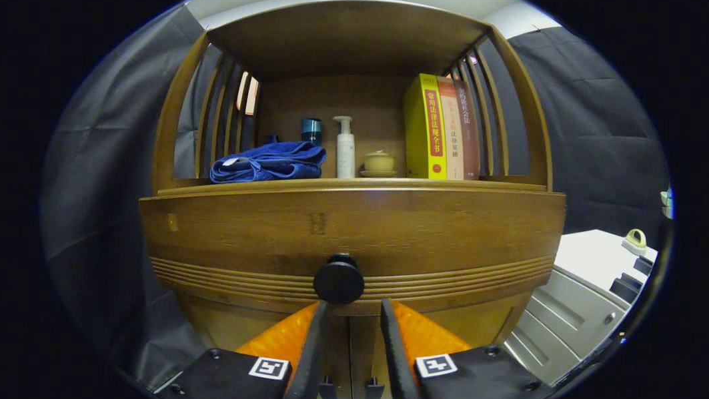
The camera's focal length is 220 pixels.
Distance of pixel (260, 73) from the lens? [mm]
532 mm
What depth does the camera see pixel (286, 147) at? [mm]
384 mm
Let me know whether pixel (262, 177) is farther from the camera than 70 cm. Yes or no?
No
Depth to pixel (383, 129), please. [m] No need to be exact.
0.62 m
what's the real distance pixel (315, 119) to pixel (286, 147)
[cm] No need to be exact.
23 cm
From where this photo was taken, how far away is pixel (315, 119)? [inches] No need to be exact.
22 in
